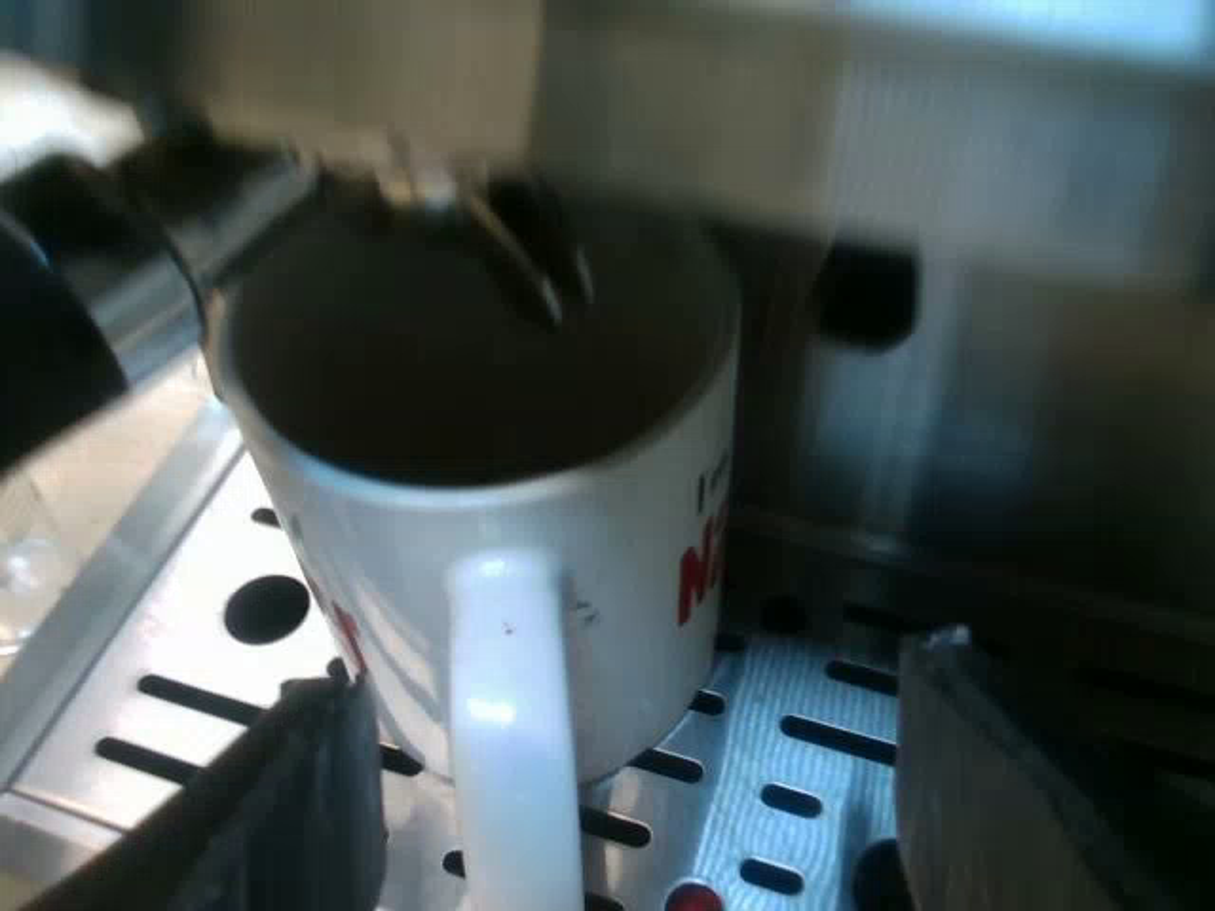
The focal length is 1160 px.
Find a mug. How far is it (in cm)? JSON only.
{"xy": [452, 558], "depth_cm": 16.8}
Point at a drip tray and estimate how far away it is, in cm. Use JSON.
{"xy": [762, 801], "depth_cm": 23.1}
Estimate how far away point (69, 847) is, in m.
0.23
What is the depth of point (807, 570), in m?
0.27
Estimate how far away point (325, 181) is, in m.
0.14
